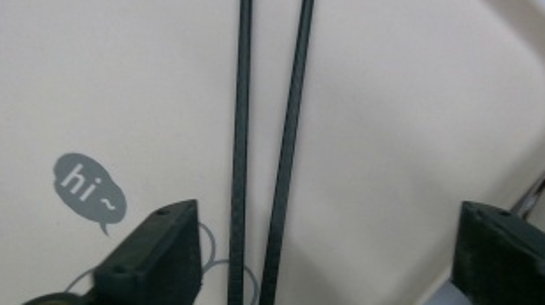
If someone accidentally deleted half the image and the grey speech bubble survived, which half went, left or right?
=> Right
Suppose you trimmed away the left half of the picture. Would most of the grey speech bubble remain?
=> No
